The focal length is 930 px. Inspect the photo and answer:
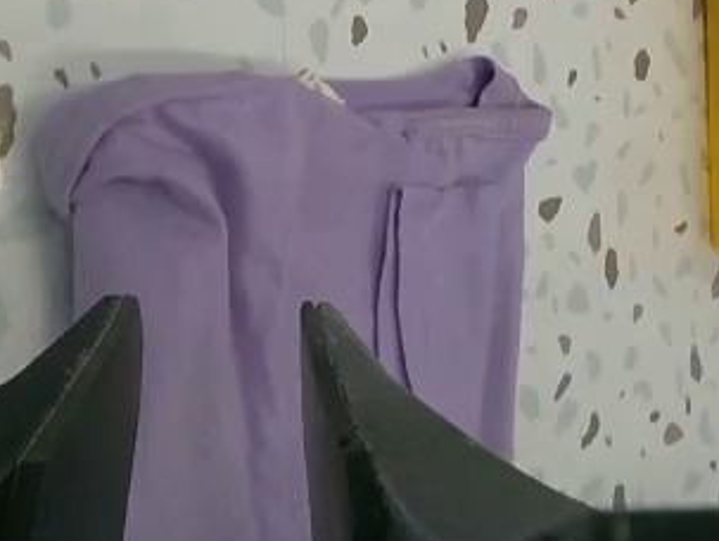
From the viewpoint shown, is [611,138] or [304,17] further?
[611,138]

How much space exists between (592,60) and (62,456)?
1.406ft

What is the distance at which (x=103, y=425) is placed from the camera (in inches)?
4.24

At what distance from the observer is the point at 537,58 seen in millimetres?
438

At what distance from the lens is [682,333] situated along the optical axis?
539mm

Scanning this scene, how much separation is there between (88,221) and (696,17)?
41.8 centimetres

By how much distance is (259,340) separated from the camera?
12.65 inches

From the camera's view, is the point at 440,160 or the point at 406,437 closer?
the point at 406,437

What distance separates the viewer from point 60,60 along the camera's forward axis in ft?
0.883

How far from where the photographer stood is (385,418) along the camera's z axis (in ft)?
0.317

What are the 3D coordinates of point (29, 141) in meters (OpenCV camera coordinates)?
(-0.098, -0.038, 0.265)

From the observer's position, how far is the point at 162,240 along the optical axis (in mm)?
281

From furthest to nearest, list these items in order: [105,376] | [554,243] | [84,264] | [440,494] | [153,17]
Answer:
[554,243]
[153,17]
[84,264]
[105,376]
[440,494]

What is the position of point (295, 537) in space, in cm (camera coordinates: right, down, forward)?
(-2.4, 9.4, 34.1)

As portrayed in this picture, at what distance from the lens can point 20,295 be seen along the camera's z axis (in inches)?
10.42

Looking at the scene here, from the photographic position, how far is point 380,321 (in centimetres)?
35.6

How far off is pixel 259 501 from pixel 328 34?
17.2 centimetres

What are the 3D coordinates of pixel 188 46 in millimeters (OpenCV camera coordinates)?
(-57, -75, 302)

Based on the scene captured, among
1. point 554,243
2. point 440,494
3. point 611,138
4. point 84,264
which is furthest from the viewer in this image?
point 611,138

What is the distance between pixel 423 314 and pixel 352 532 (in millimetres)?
294

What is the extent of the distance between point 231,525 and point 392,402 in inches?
9.30

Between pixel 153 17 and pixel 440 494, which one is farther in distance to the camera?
pixel 153 17

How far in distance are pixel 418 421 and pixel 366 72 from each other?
278 mm
